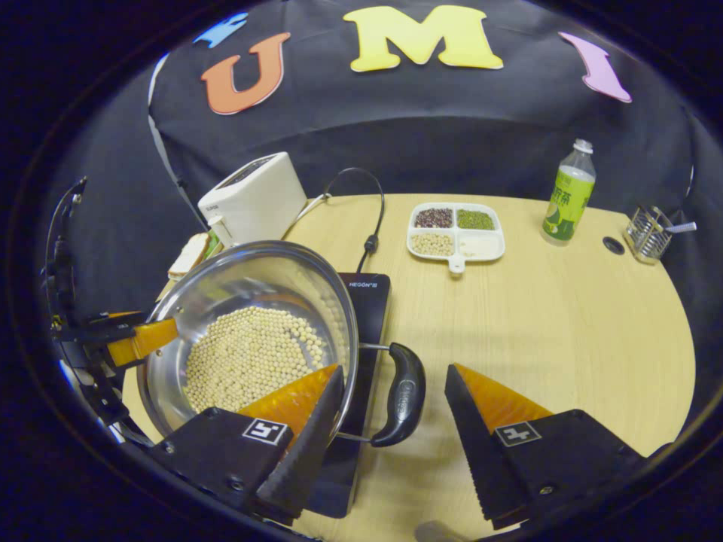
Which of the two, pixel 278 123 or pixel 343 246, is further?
pixel 278 123

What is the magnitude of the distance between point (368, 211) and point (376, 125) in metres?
0.265

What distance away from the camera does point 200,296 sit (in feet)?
0.864

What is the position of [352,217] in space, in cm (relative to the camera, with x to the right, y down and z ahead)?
(-2.2, -12.6, 49.3)

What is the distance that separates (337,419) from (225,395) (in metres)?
0.171

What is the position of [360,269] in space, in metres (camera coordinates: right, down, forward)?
(-0.002, -0.002, 0.365)

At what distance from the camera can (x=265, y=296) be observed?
276 mm

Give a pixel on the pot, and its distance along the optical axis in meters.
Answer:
(213, 290), 0.269 meters

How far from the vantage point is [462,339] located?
26.2 centimetres

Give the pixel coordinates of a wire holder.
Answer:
(648,233)

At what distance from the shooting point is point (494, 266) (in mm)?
323

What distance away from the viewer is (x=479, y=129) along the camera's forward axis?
427 mm

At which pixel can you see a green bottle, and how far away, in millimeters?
[567,196], 247 millimeters

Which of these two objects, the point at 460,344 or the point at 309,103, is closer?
the point at 460,344

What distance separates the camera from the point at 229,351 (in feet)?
0.787

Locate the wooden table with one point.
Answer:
(552, 324)

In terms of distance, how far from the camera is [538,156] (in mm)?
422

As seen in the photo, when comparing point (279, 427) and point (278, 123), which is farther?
point (278, 123)

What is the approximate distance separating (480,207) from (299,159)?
1.647ft

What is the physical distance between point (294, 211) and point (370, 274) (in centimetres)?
32.1

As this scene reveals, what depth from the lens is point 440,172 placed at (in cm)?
54.6
